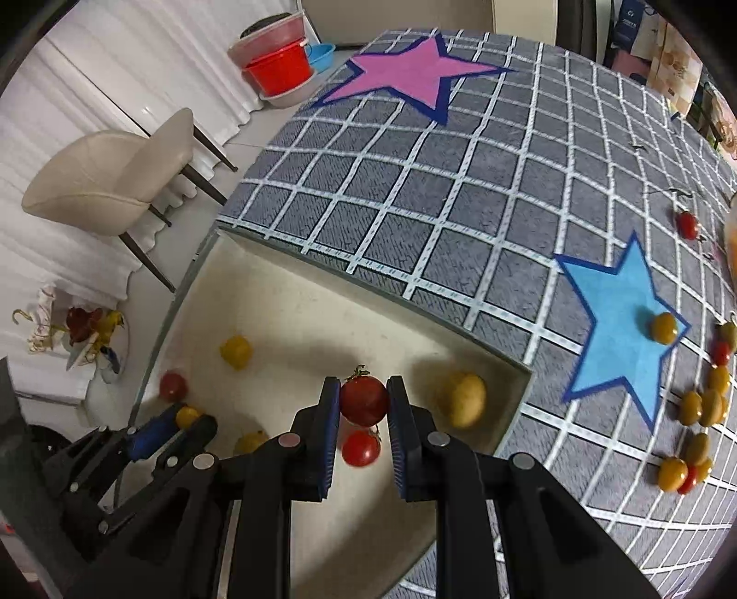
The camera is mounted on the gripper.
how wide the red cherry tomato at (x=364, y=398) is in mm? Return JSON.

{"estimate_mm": 21}

